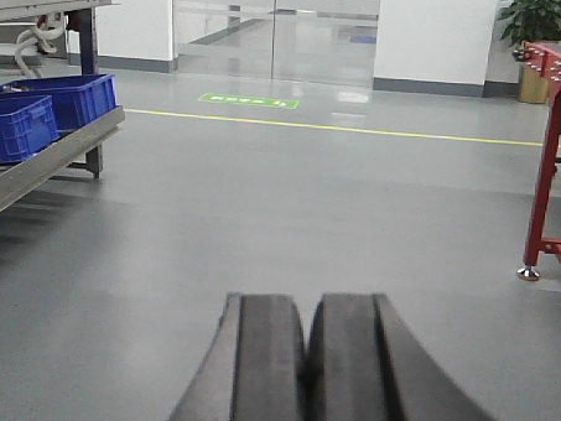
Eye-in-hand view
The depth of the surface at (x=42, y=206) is 2.53 metres.
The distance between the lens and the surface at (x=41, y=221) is 2.39 metres.
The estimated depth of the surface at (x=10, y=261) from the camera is 2.09 metres.
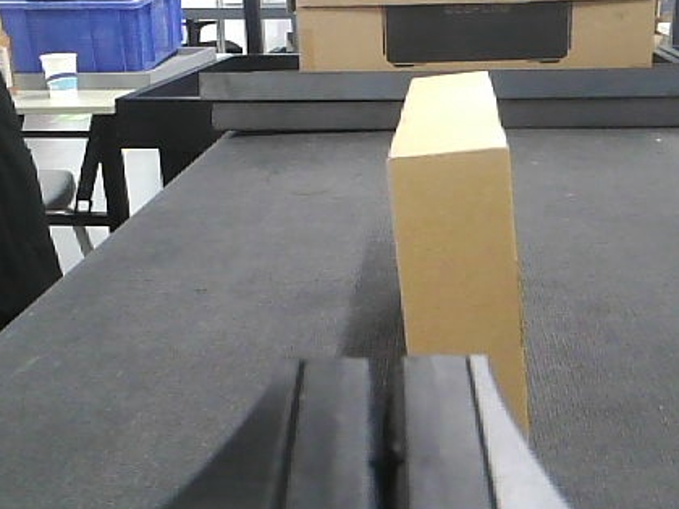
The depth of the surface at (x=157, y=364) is 0.49 metres.
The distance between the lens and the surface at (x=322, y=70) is 1.02 metres.
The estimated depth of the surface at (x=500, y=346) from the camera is 0.36 metres.
